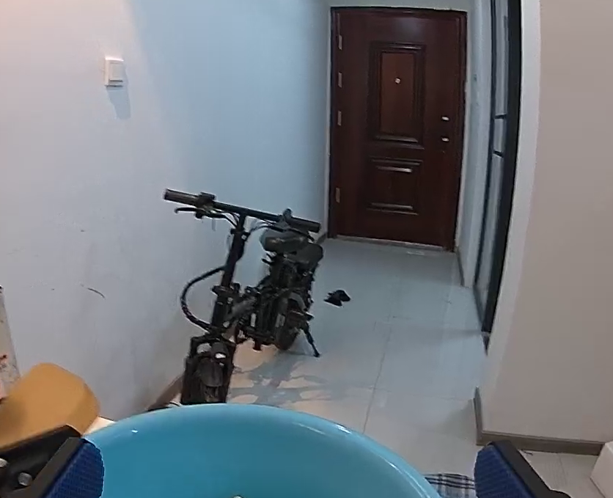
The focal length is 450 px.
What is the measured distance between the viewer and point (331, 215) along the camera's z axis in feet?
13.756

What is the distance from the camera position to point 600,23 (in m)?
1.033

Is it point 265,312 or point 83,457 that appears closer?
point 83,457

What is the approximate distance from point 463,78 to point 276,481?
3879 mm

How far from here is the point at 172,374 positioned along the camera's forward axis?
1.776 meters

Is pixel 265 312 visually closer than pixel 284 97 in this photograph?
Yes

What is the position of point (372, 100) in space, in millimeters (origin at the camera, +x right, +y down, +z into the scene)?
(581, -1324, 3823)

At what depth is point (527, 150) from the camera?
131.3 cm

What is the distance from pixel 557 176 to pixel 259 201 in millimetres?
1698

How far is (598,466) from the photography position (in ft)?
3.891

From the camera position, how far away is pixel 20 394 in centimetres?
16.9

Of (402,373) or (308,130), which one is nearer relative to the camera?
(402,373)

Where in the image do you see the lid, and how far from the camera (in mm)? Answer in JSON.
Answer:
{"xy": [48, 396], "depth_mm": 169}

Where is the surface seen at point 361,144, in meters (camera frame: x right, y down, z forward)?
(0.489, -0.946, 3.951)

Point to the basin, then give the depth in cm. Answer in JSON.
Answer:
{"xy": [216, 425], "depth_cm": 34.1}

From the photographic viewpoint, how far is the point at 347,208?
13.545ft

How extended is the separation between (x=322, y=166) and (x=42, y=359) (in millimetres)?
3191

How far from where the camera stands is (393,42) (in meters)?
3.631

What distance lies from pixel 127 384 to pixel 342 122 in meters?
3.123
